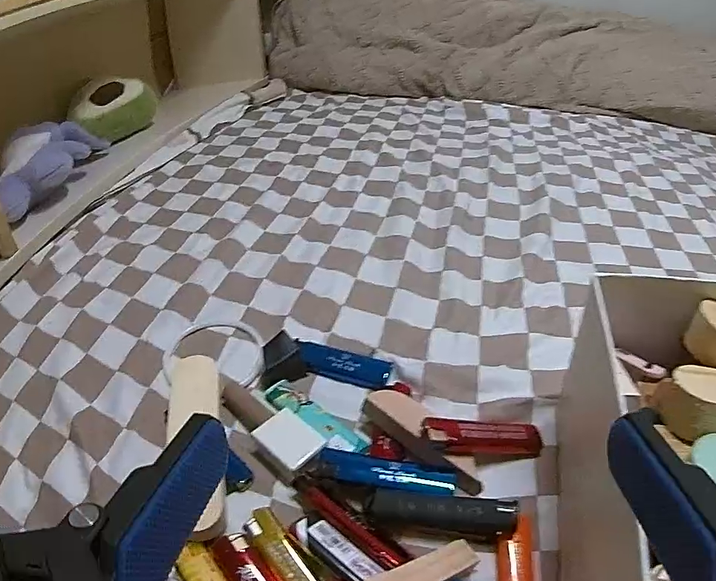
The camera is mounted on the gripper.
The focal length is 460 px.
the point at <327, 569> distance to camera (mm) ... 207
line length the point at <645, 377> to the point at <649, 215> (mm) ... 346
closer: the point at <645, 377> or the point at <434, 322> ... point at <645, 377>
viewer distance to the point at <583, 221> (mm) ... 472
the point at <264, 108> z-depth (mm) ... 798
